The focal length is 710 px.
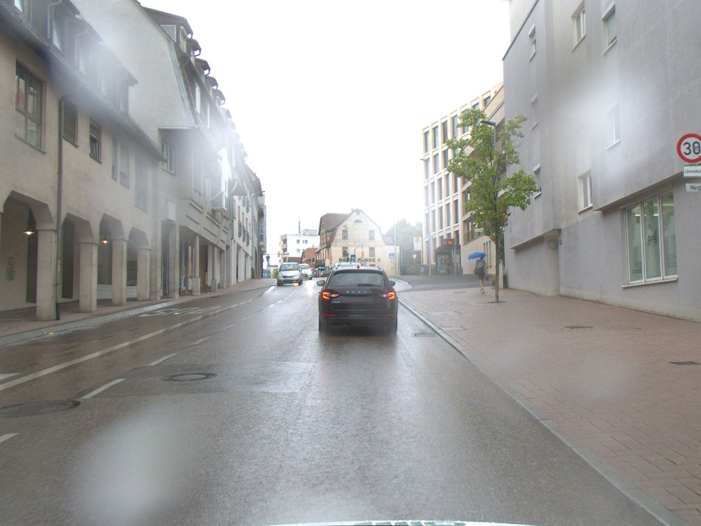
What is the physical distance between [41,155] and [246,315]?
23.7 feet

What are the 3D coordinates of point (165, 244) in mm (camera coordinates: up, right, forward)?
(938, -10022, 38713)

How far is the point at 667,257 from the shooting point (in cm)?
1808

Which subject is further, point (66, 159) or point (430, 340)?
point (66, 159)

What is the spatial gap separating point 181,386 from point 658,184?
13.6 m

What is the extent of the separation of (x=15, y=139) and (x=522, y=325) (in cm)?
1360

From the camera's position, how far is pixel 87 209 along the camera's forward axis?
2369 cm

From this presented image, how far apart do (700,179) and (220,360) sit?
11.5 metres

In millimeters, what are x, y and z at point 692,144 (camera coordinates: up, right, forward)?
(2201, 6704, 13644)

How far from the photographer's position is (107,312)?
82.0ft

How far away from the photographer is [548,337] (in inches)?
543

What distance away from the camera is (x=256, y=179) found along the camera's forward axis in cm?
6755

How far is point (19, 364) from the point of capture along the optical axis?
40.4 ft

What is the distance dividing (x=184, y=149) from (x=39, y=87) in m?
14.3

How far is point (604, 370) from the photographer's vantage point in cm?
1000

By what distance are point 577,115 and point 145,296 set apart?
1926 centimetres

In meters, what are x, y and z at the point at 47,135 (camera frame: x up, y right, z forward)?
(3.49, -8.68, 20.58)

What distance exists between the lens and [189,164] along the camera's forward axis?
3488 cm

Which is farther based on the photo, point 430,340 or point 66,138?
point 66,138

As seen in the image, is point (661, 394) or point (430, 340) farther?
point (430, 340)

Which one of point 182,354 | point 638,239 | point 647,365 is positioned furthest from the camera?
point 638,239

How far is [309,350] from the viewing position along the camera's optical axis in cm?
1256

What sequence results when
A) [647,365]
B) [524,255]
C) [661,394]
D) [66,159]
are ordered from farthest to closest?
[524,255] > [66,159] > [647,365] > [661,394]
